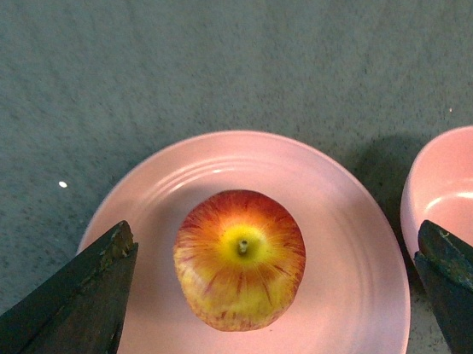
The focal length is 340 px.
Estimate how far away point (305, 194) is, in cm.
24.6
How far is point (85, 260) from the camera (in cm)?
8.0
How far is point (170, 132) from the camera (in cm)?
28.9
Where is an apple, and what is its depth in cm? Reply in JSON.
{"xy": [240, 249], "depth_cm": 16.7}
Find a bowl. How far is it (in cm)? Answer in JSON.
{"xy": [458, 188], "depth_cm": 25.8}
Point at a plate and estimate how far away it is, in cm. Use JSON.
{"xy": [350, 309], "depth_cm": 20.9}
